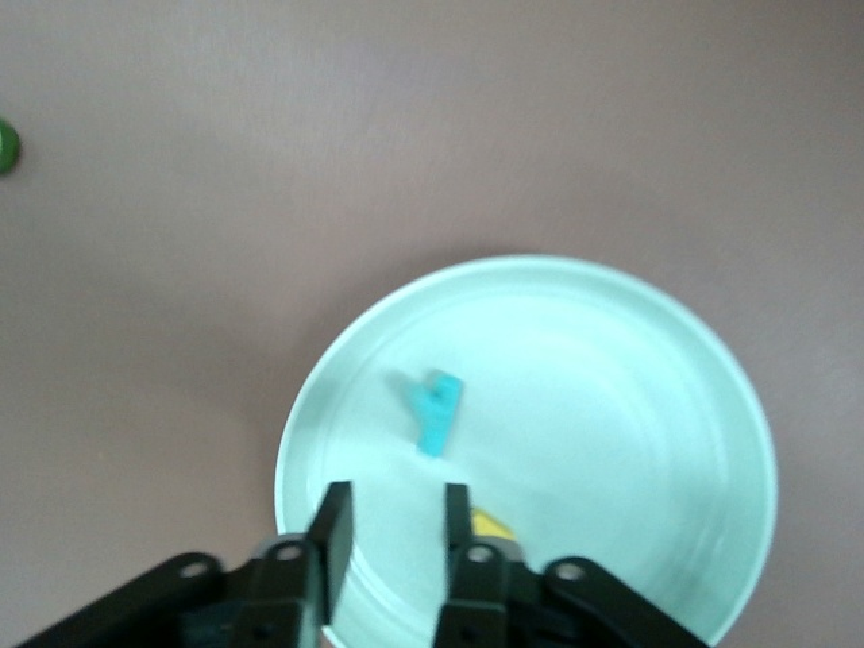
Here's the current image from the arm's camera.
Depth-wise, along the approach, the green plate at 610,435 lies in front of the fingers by 2.3 inches.
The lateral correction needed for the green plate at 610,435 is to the right.
